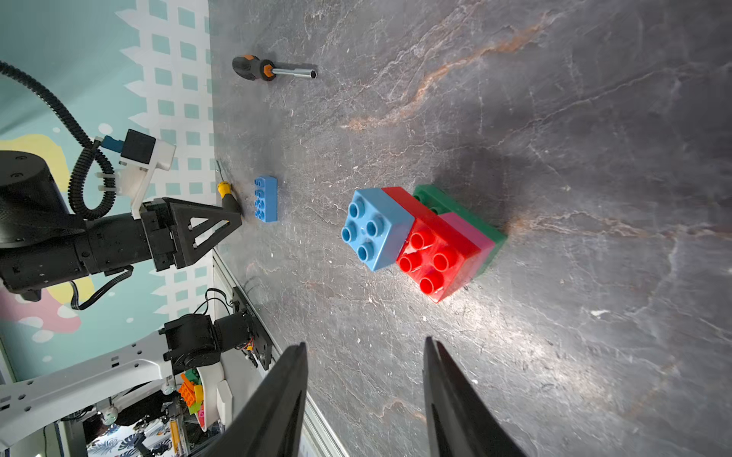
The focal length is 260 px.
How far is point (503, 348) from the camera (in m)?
0.17
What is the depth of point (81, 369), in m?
0.38
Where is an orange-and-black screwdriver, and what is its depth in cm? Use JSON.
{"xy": [252, 69], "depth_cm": 36.1}
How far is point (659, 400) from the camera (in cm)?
12.1
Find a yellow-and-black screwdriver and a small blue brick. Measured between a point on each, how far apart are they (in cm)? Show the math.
Yellow-and-black screwdriver: pixel (225, 189), depth ≈ 55.2 cm
Small blue brick: pixel (377, 227), depth ≈ 13.2 cm
Difference in the image plane ≈ 30.9 cm
Depth difference = 55.2 - 13.2 = 42.0 cm
Total distance = sqrt(difference in the image plane^2 + depth difference^2) = sqrt(30.9^2 + 42.0^2) = 52.1 cm
